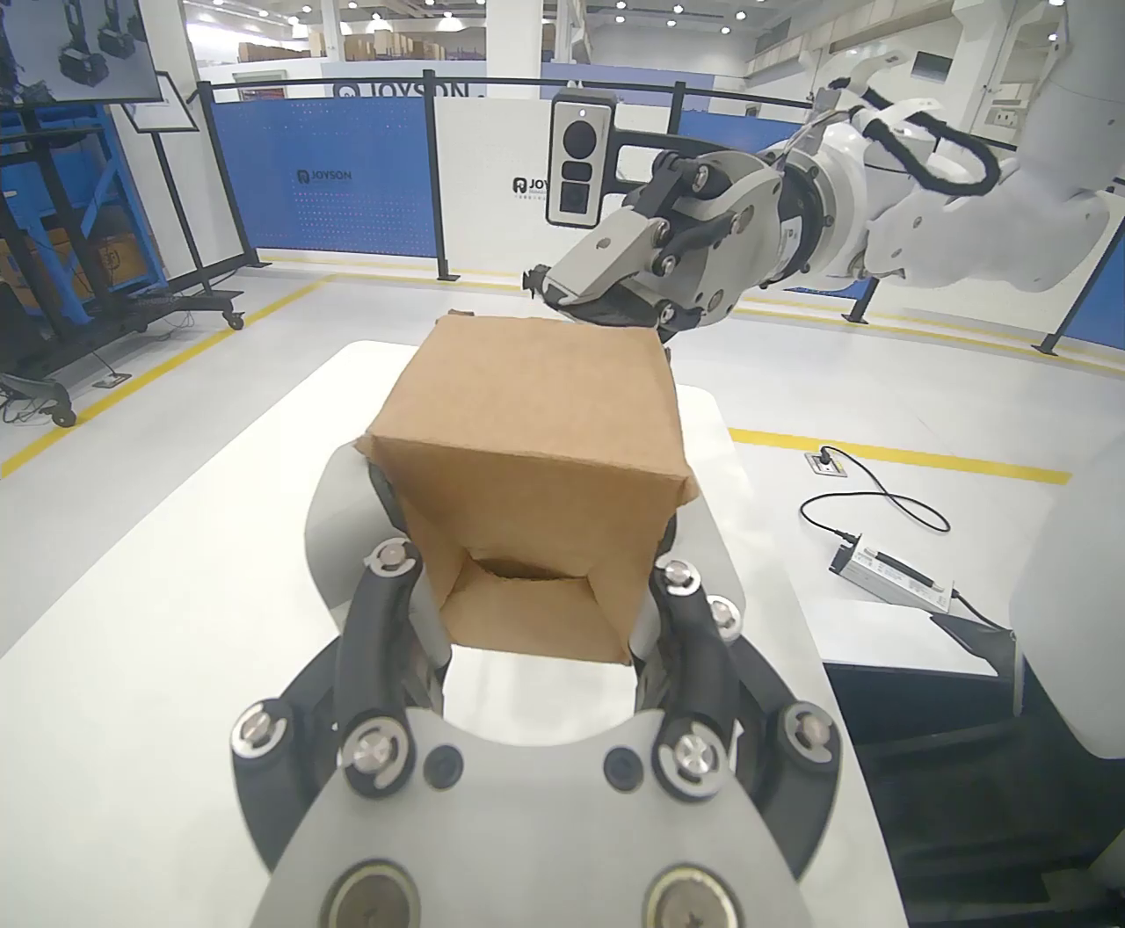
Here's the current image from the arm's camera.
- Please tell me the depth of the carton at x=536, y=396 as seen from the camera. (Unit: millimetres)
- 114 mm.
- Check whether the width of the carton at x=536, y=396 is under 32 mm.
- No.
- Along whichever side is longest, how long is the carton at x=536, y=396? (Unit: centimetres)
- 11.1 cm.
